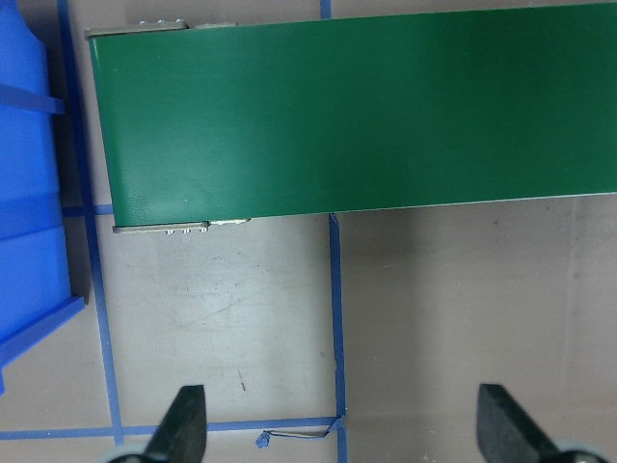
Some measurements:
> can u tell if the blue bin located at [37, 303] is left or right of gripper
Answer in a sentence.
Compared with the jaws, the blue bin is off to the left.
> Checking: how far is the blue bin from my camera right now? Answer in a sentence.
Along the camera's viewing axis, the blue bin is 381 mm out.
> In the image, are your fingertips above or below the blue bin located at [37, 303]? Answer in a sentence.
In the image, the fingertips are below the blue bin located at [37, 303].
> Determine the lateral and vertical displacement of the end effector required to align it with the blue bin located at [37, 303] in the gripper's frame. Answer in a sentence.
Move the gripper 247 mm to the left and 26 mm down.
